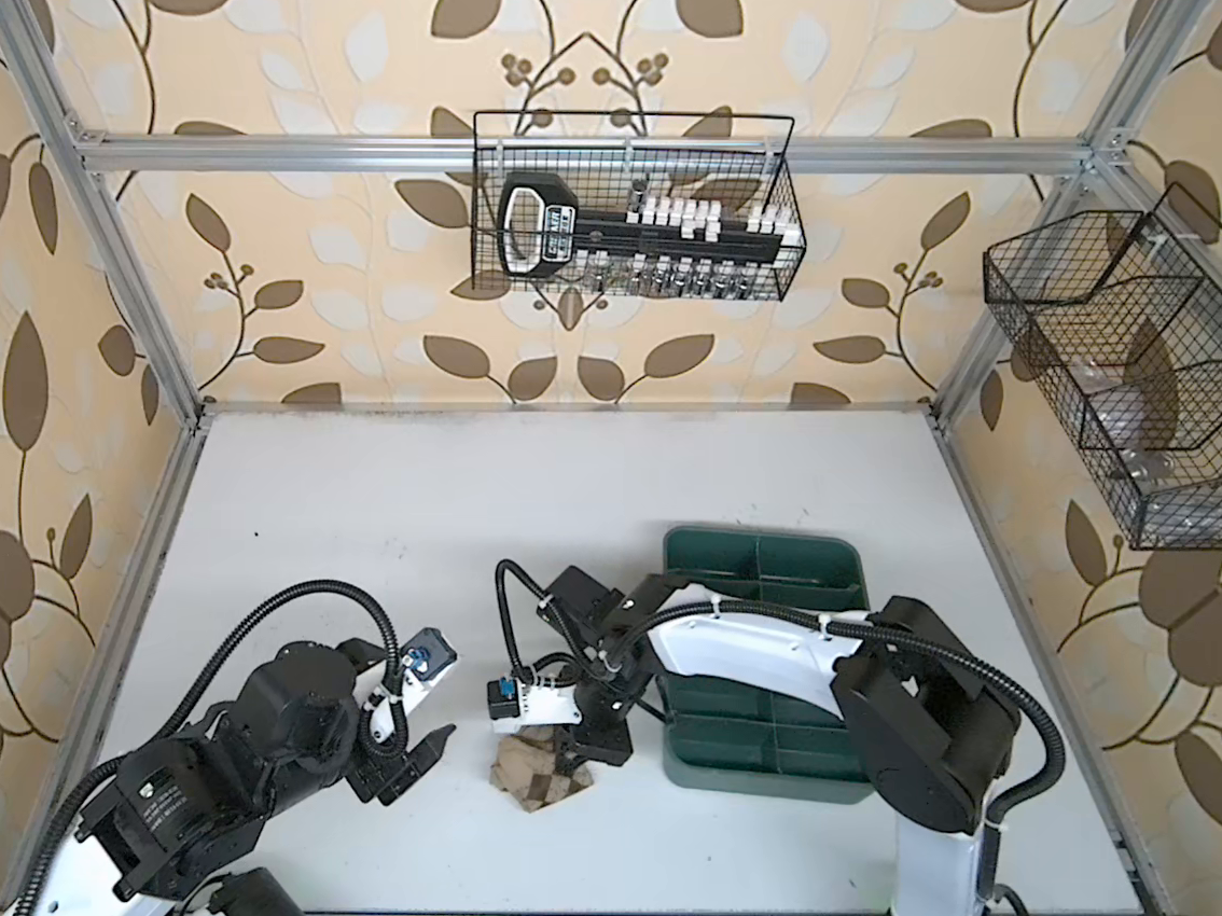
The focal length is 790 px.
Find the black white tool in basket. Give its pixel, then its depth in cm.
(661, 240), 84.0 cm
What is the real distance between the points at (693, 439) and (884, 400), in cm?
32.6
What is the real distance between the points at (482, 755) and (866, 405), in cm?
82.5
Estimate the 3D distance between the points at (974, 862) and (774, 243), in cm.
59.7
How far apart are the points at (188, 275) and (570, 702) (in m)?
0.777
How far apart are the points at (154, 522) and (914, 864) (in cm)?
102.3
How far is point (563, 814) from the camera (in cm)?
84.2
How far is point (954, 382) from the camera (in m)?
1.199
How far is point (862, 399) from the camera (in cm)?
125.5
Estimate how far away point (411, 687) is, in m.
0.586
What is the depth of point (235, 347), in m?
1.179
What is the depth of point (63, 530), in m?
0.941
